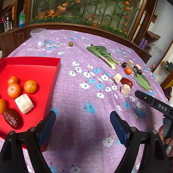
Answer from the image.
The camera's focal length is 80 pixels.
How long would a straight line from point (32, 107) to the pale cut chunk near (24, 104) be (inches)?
0.7in.
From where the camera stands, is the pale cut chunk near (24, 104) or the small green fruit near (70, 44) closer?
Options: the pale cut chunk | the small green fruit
the pale cut chunk
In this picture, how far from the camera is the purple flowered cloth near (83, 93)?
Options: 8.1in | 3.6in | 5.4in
8.1in
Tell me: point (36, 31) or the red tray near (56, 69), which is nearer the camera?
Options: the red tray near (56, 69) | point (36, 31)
the red tray near (56, 69)
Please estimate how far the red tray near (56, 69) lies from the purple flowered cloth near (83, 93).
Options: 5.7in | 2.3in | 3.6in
3.6in
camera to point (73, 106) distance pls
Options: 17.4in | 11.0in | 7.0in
7.0in
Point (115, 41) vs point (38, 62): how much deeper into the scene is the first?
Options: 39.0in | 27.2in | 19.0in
39.0in
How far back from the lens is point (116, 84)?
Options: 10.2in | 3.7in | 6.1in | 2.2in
10.2in
